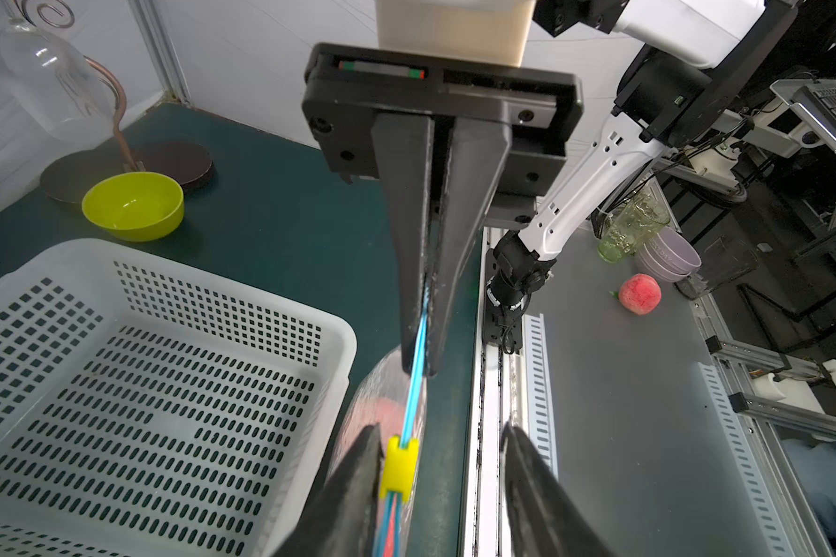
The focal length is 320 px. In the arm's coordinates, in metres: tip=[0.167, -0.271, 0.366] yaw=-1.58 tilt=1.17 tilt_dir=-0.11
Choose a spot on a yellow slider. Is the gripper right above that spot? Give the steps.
Yellow slider: at (400, 463)
Going straight down, the gripper lands at: (370, 516)
Gap right in the image ≈ -0.014 m, ignoring height (the point only appears right of the landing spot because of the viewpoint)
Gap up in the image ≈ -0.006 m, ignoring height (the point only appears above the landing spot because of the viewpoint)
Image right, in the arm's axes = (cos(yaw), sin(yaw)) = (cos(-1.58), sin(-1.58)) = (-0.009, -1.000)
Image up, in the arm's axes = (-sin(yaw), cos(yaw)) = (1.000, -0.009)
Move = gap right * image right + gap up * image up = -0.014 * (-0.009, -1.000) + (-0.006) * (1.000, -0.009) = (-0.006, 0.014) m
Goal = tip + move = (0.167, -0.271) + (-0.006, 0.014) = (0.161, -0.257) m
Length of the move = sqrt((-0.006)^2 + 0.014^2) = 0.015 m
Lined up (within 0.02 m)? 0.015 < 0.02, so yes
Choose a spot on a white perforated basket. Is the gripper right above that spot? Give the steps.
White perforated basket: at (321, 330)
Going straight down, the gripper lands at: (370, 516)
Gap right in the image ≈ -0.090 m
Gap up in the image ≈ 0.165 m
Image right, in the arm's axes = (cos(yaw), sin(yaw)) = (cos(-1.58), sin(-1.58)) = (-0.009, -1.000)
Image up, in the arm's axes = (-sin(yaw), cos(yaw)) = (1.000, -0.009)
Move = gap right * image right + gap up * image up = -0.090 * (-0.009, -1.000) + 0.165 * (1.000, -0.009) = (0.166, 0.089) m
Goal = tip + move = (0.167, -0.271) + (0.166, 0.089) = (0.333, -0.182) m
Length of the move = sqrt(0.166^2 + 0.089^2) = 0.188 m
Lined up (within 0.02 m)? 0.188 >= 0.02, so no
